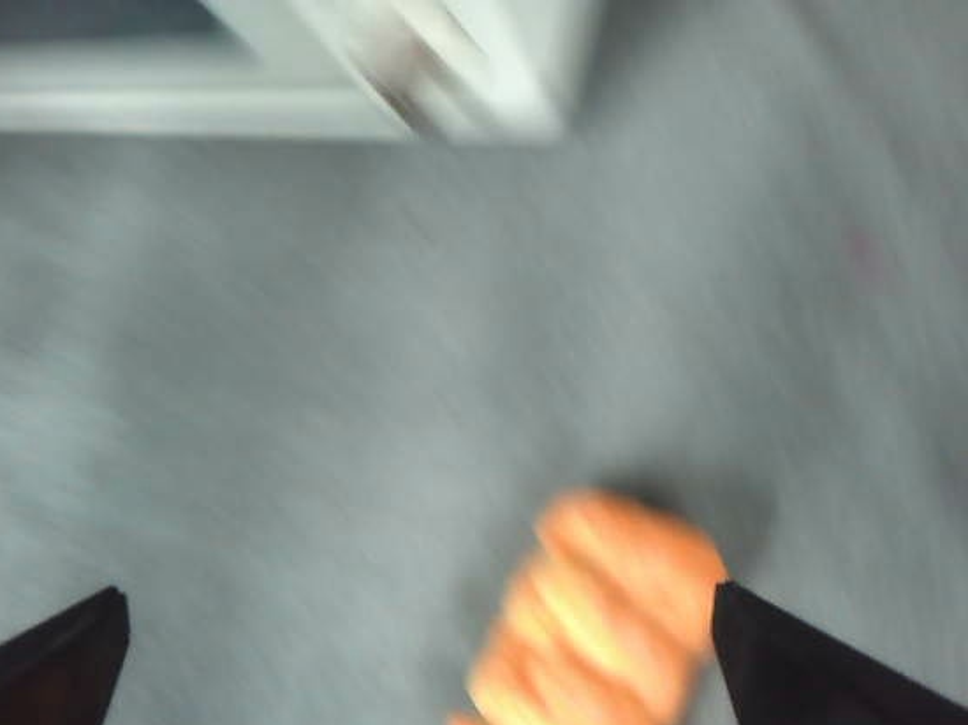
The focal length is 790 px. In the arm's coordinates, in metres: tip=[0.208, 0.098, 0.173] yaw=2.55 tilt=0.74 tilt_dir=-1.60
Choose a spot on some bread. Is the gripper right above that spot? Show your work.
Bread: at (590, 660)
Where the gripper would land: (603, 614)
Offset right in the picture ≈ -0.005 m
Offset up in the picture ≈ -0.013 m
Picture right, in the arm's axes = (cos(yaw), sin(yaw)) = (cos(2.55), sin(2.55)) = (-0.830, 0.558)
Picture up, in the arm's axes = (-sin(yaw), cos(yaw)) = (-0.558, -0.830)
Move = offset right × picture right + offset up × picture up = -0.005 × (-0.830, 0.558) + (-0.013) × (-0.558, -0.830) = (0.011, 0.008) m
New position = tip + move = (0.208, 0.098) + (0.011, 0.008) = (0.219, 0.106) m
Distance to move = √(0.011² + 0.008²) = 0.014 m
Lined up (within 0.02 m)? 0.014 < 0.02, so yes
